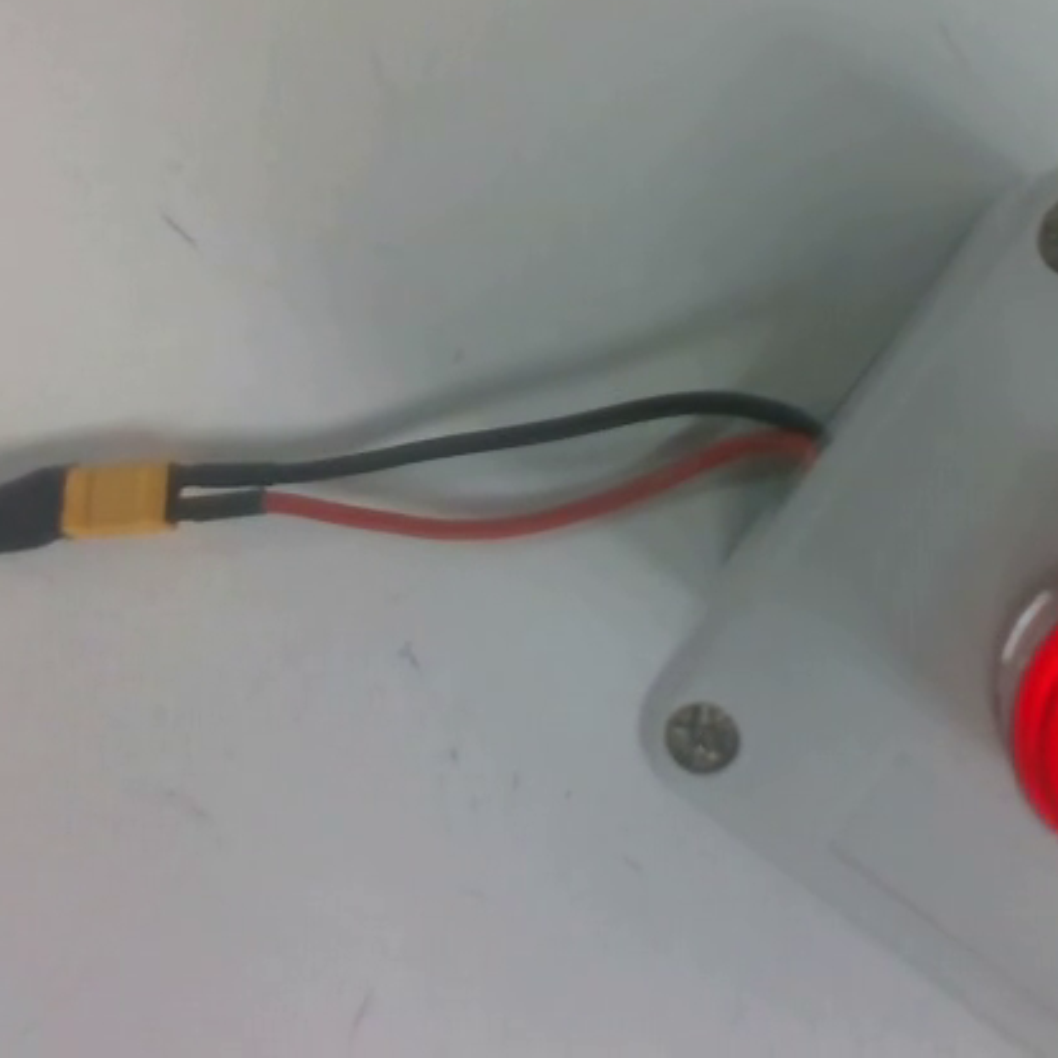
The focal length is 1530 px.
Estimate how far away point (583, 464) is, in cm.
21.2
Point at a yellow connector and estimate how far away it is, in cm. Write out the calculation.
Position in the image: (110, 499)
Endpoints: (65, 503), (167, 497)
Span in pixels = √((167 - 65)² + (503 - 497)²) = 102 px
Actual span ≈ 1.5 cm
Distance from the camera = focal length × actual span / span in pixels = 1530 × 1.5 / 102 = 22.5 cm
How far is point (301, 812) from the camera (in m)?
0.226
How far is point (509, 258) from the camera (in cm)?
21.0
